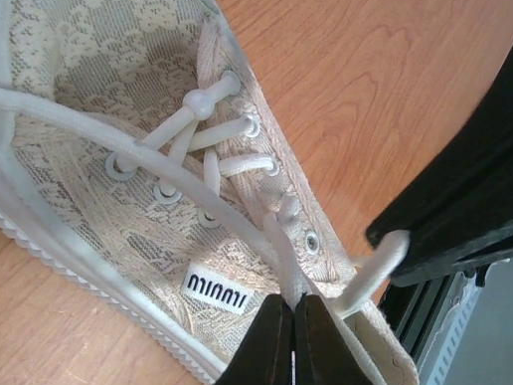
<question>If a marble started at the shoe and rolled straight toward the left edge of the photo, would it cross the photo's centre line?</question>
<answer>No.</answer>
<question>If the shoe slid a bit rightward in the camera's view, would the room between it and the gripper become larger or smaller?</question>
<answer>Smaller.</answer>
